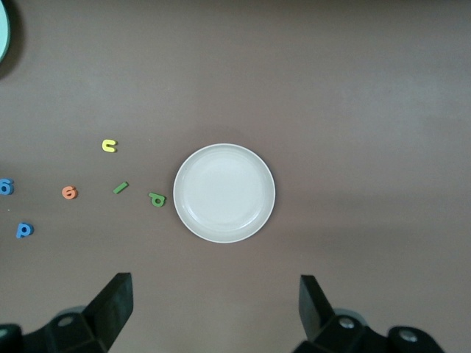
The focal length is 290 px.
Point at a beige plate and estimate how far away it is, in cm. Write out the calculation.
Pixel: (224, 193)
Endpoints: (173, 193), (275, 193)
Apparent size = 275 - 173 = 102 px
Real size ≈ 20.2 cm
Distance from the camera = focal length * real size / apparent size = 290 * 20.2 / 102 = 57.4 cm
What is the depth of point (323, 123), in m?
0.562
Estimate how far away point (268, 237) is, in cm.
59.6
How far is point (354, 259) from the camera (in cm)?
60.6
